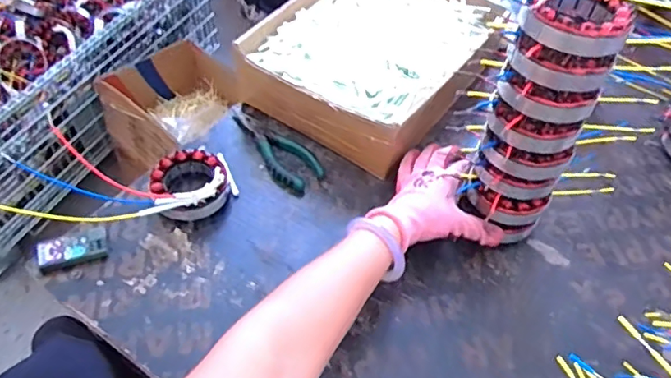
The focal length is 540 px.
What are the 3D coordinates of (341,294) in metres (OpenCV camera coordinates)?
(0.005, 0.086, 0.440)

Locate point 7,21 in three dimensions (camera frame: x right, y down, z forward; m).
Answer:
(-0.767, -0.391, 1.262)

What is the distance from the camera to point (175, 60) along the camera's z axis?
124.0cm

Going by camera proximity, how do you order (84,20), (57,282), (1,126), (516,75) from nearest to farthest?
(516,75) < (57,282) < (1,126) < (84,20)

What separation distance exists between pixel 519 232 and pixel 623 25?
245 mm

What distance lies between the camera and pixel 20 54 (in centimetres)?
113.8

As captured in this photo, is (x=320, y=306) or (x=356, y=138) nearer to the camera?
(x=320, y=306)

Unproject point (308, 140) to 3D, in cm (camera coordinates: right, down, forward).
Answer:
(-3.5, -6.2, 69.7)

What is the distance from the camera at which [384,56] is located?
0.667 m

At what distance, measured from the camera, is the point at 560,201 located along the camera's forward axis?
649 millimetres

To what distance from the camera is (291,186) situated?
2.074ft

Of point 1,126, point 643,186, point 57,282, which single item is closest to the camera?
point 57,282

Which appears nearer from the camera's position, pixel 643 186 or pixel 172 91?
pixel 643 186

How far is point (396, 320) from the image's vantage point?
0.536 meters

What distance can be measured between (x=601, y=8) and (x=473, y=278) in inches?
11.15

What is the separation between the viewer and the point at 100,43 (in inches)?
45.38

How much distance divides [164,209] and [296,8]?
0.317 meters

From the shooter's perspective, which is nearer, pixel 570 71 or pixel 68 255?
pixel 570 71

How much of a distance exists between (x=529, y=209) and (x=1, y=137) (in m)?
0.974

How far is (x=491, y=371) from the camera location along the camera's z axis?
0.504m

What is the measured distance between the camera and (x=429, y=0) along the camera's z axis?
2.603 ft

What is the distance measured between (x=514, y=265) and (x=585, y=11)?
0.873 feet

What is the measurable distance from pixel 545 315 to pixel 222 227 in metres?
0.355
